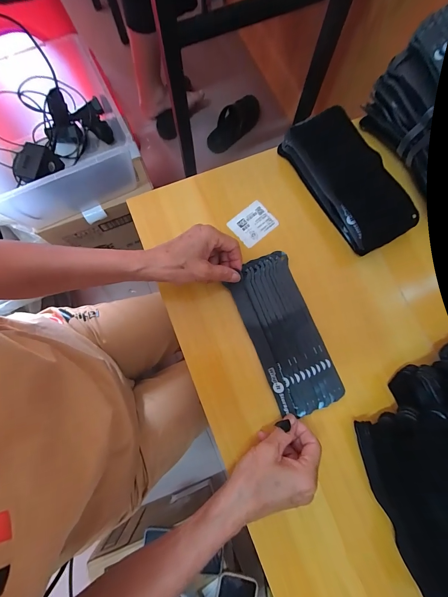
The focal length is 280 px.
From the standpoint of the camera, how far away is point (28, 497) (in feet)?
0.628

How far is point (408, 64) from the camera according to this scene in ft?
1.166

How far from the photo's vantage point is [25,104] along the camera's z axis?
1.985 ft

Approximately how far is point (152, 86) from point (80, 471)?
1.127 meters

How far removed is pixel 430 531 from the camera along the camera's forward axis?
0.283 m

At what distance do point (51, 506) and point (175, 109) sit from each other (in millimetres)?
1167

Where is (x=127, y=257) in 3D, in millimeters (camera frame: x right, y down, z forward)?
(-105, -46, 306)

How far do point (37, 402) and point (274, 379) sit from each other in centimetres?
24.3

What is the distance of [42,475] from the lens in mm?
210

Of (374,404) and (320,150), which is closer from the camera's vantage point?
(374,404)

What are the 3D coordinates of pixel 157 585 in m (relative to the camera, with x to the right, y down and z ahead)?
(-0.058, 0.251, 0.244)

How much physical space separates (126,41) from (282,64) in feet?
2.398

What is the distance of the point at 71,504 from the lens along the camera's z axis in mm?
232

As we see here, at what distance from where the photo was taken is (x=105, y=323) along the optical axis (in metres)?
0.456

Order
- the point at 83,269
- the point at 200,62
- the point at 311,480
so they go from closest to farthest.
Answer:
the point at 311,480 < the point at 83,269 < the point at 200,62

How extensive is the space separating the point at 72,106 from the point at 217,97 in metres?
0.688

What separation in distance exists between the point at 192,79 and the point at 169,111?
22.0 cm

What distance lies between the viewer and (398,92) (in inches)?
14.59

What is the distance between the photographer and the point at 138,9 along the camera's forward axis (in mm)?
816

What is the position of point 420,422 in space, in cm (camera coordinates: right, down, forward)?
(20.6, 13.1, 29.3)

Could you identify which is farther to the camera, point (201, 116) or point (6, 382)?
point (201, 116)

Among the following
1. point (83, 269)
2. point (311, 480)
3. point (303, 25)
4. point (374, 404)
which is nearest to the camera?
point (311, 480)
